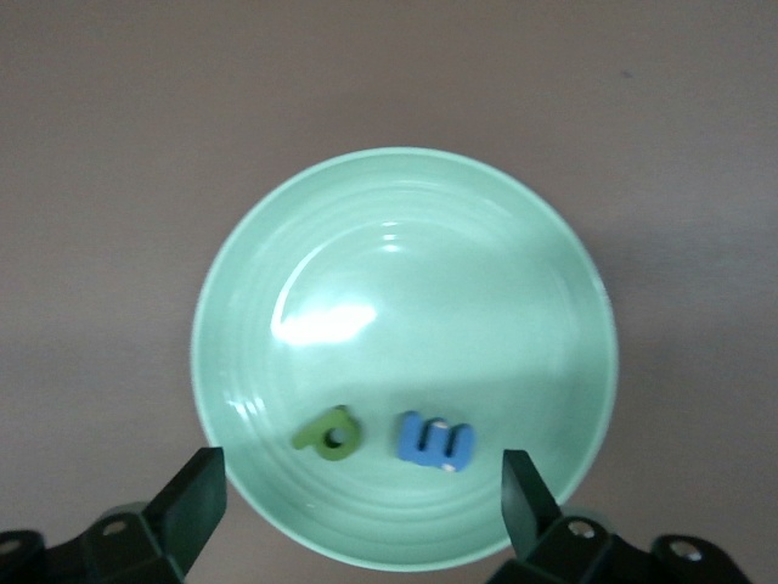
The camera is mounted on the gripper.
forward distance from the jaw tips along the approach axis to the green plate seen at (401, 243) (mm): 87
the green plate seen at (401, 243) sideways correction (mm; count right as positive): 15
